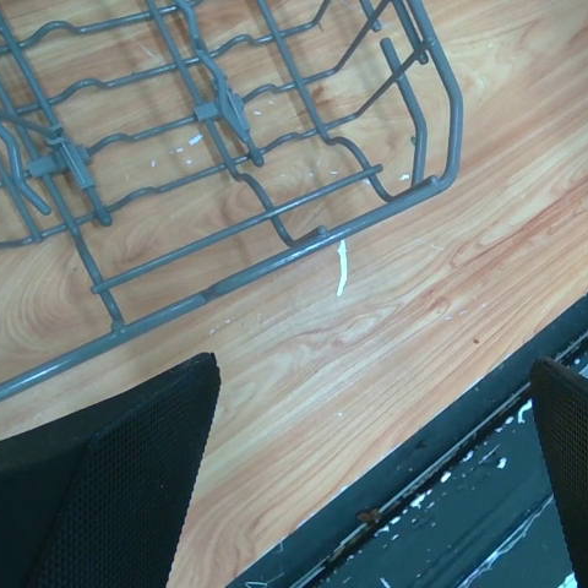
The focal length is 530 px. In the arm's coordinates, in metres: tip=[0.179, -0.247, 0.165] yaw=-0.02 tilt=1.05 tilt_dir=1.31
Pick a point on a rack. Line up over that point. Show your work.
Rack: pixel (38, 158)
Going straight down, the gripper lands at: (267, 364)
Gap right in the picture: about -0.116 m
Gap up in the picture: about 0.093 m
Picture right, in the arm's axes = (cos(yaw), sin(yaw)) = (cos(-0.02), sin(-0.02)) = (1.000, -0.020)
Picture up, in the arm's axes = (-sin(yaw), cos(yaw)) = (0.020, 1.000)
Move = gap right * picture right + gap up * picture up = -0.116 * (1.000, -0.020) + 0.093 * (0.020, 1.000) = (-0.114, 0.095) m
Goal = tip + move = (0.179, -0.247) + (-0.114, 0.095) = (0.065, -0.152) m
Distance to move = sqrt((-0.114)^2 + 0.095^2) = 0.148 m
Lined up to begin with (within 0.02 m)? 0.148 >= 0.02, so no
